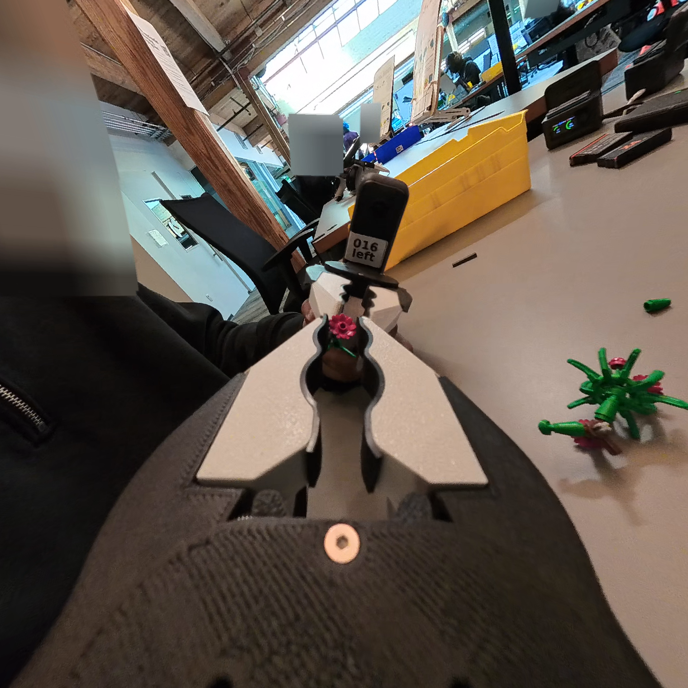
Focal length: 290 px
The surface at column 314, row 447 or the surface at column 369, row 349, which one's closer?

the surface at column 314, row 447

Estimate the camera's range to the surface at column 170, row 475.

64 millimeters

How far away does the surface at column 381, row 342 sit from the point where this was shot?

111 millimeters

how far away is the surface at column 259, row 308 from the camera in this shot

4162 millimeters

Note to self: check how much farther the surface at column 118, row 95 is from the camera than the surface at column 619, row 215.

4118 millimeters

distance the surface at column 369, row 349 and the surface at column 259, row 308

4268 millimeters

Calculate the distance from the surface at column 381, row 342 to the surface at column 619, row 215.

331 millimeters

